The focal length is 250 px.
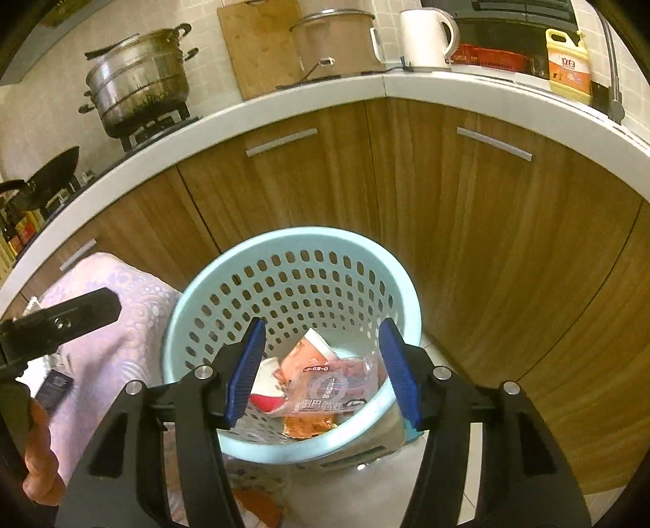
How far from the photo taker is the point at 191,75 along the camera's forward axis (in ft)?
2.06

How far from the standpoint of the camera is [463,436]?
4.7cm

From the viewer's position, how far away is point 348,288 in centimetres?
33.6

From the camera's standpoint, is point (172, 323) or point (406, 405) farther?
point (172, 323)

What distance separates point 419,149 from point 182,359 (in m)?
0.54

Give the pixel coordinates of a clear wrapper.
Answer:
(337, 386)

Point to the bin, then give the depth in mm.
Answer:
(293, 280), 361 mm

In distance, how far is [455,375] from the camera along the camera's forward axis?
0.07 metres

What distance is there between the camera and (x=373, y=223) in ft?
2.14

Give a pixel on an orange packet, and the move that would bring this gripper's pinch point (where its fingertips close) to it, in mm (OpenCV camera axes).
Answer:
(308, 426), offset (-22, 189, 167)

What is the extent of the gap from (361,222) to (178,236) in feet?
1.43

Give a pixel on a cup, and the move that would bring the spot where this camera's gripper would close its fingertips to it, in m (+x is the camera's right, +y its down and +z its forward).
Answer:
(310,349), offset (-0.023, 0.101, 0.260)

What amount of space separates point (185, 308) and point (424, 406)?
0.28 meters

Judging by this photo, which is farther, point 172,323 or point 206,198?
point 206,198

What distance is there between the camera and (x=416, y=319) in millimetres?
192

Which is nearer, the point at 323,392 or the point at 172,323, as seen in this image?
the point at 172,323

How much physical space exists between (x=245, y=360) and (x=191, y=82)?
39.96 inches

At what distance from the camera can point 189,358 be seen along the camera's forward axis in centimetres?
24.3

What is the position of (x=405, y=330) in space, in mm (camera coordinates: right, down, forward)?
(65, 53, 189)

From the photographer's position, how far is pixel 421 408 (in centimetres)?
6.2

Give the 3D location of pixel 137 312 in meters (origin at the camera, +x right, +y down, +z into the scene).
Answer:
(-0.187, 0.048, 0.197)
